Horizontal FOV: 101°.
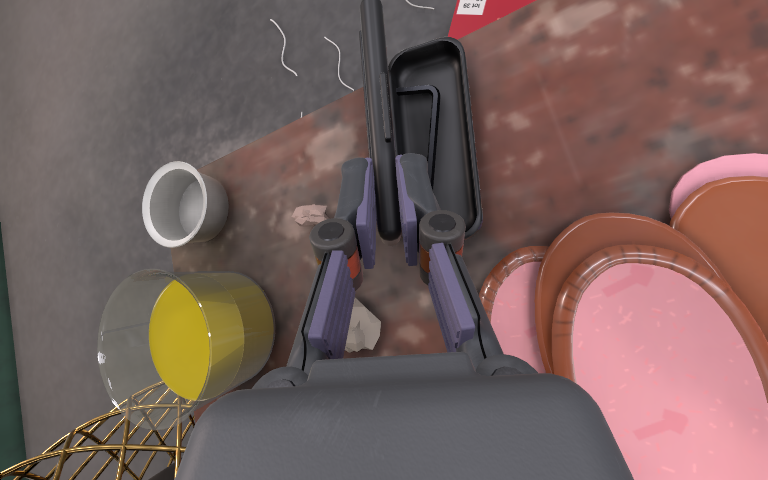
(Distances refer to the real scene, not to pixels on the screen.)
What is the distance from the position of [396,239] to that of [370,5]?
4.23 inches

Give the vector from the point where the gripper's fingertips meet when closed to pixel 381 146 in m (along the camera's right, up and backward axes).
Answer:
(-0.002, 0.023, -0.004)

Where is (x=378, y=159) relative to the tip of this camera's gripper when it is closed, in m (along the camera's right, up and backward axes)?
(-0.004, 0.018, -0.004)

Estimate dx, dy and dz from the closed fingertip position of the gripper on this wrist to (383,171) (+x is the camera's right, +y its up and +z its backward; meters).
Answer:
(-0.001, 0.012, -0.003)

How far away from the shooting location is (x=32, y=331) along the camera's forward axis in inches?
59.88

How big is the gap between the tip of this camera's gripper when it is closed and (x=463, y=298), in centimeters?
6.6

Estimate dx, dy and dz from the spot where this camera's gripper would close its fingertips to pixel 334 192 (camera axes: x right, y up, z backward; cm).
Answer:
(-3.5, 1.4, -8.0)

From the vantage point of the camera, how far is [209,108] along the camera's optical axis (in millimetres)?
1234

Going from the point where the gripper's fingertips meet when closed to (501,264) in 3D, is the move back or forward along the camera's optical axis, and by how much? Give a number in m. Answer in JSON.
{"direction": "forward", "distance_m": 0.040}

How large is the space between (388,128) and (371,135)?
1.0 centimetres

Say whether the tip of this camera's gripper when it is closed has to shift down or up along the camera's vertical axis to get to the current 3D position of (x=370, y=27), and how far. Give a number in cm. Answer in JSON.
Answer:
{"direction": "up", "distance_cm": 7.9}

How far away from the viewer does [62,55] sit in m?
1.551

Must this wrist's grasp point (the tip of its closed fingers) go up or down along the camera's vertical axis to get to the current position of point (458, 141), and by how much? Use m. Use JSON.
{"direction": "up", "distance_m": 0.040}

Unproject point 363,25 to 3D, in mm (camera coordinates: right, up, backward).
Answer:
(-9, 99, -145)

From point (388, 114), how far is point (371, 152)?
0.018m

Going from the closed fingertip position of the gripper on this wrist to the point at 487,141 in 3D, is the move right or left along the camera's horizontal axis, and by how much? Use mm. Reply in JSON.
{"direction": "right", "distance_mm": 59}

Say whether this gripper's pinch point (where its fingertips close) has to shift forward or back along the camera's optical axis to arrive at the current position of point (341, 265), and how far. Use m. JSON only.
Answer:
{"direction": "back", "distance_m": 0.039}

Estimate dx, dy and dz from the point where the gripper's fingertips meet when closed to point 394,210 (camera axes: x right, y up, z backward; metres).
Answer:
(0.003, -0.005, -0.002)

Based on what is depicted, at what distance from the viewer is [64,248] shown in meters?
1.474

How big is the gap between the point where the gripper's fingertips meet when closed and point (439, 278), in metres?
0.056
